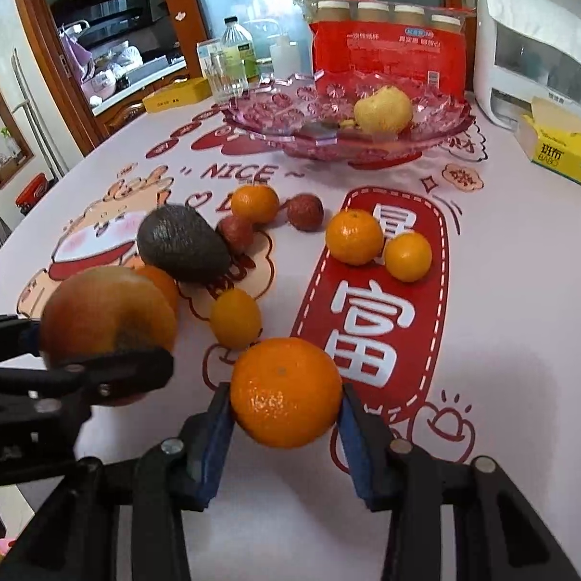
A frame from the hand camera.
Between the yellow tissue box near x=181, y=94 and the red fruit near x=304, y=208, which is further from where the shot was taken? The yellow tissue box.
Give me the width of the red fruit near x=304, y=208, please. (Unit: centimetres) Approximately 2.8 cm.
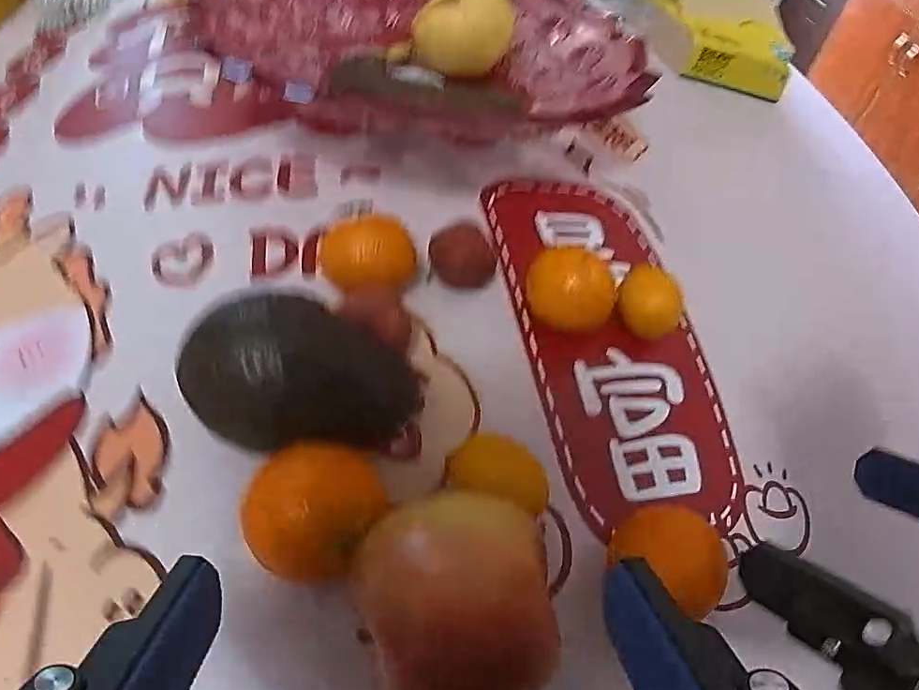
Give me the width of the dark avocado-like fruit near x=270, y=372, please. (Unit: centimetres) Approximately 4.9 cm.
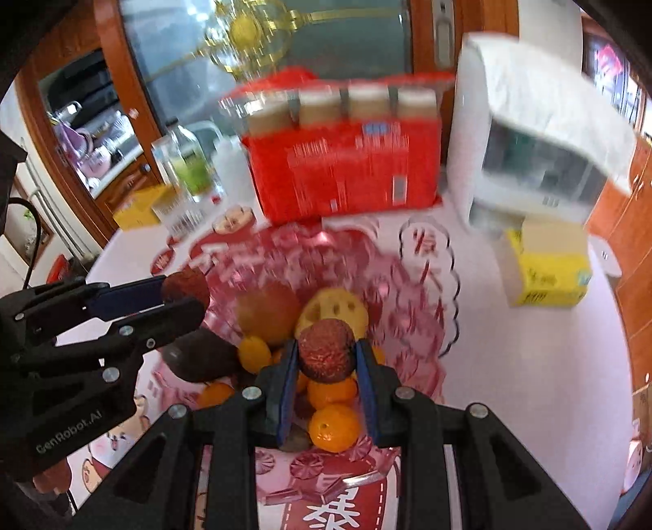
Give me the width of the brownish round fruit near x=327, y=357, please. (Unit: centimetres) Approximately 2.4 cm.
